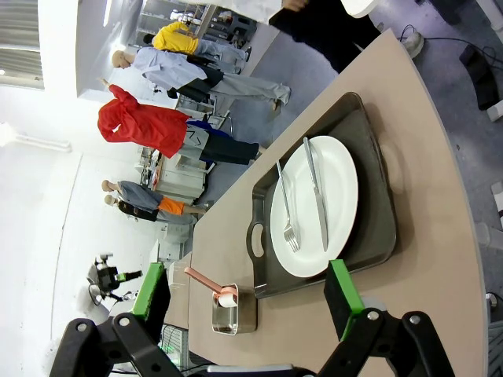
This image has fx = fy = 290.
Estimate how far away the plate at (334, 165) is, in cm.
51.5
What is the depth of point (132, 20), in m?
4.700
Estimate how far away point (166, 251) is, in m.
5.363
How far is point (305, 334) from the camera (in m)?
0.468
